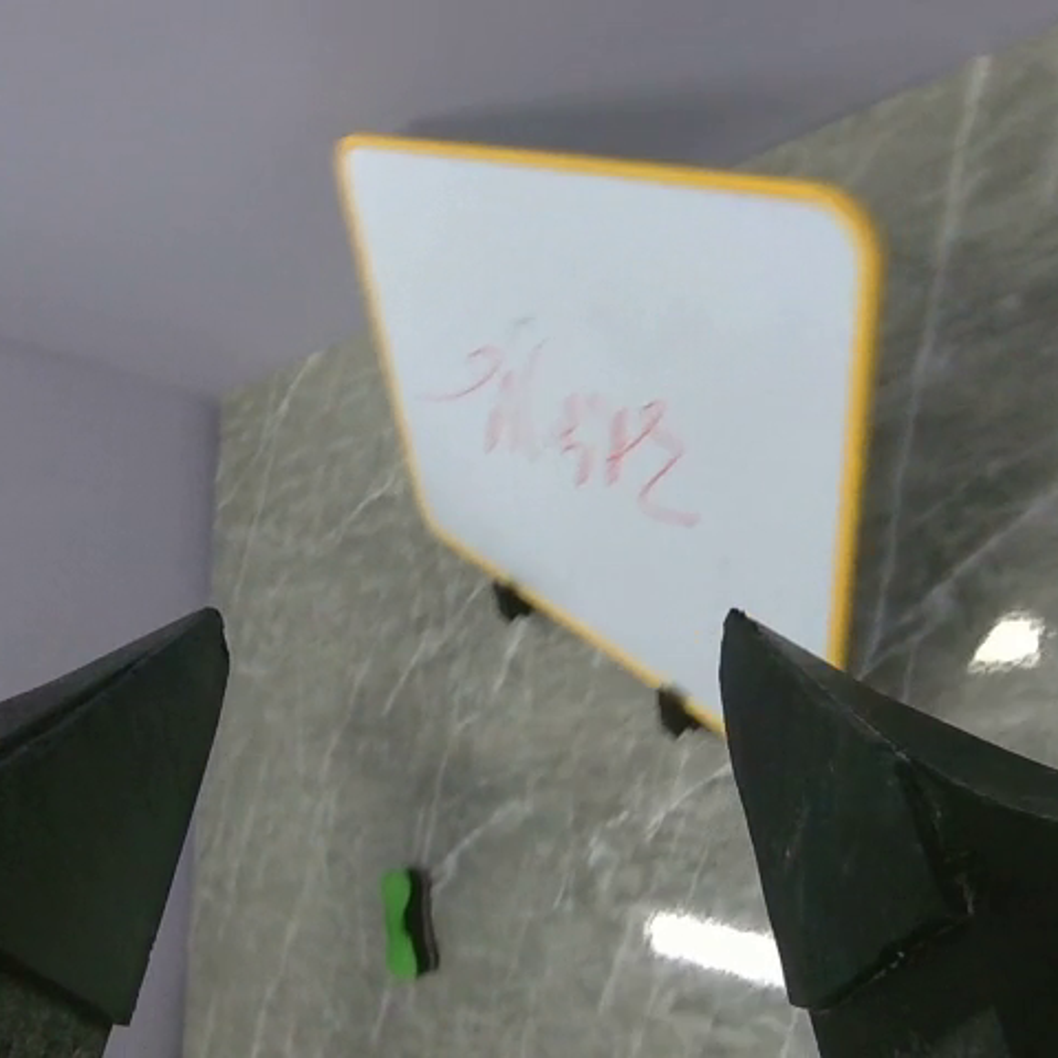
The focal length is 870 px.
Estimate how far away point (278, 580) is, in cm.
83.4
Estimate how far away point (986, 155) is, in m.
0.421
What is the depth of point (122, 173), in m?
0.554
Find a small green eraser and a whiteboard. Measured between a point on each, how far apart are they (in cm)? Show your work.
Small green eraser: pixel (411, 948), depth ≈ 61.0 cm
Whiteboard: pixel (627, 351), depth ≈ 37.7 cm
Difference across the image ≈ 39.4 cm
Depth difference = 61.0 - 37.7 = 23.3 cm
Straight-line distance = sqrt(difference across the image^2 + depth difference^2) = sqrt(39.4^2 + 23.3^2) = 45.8 cm
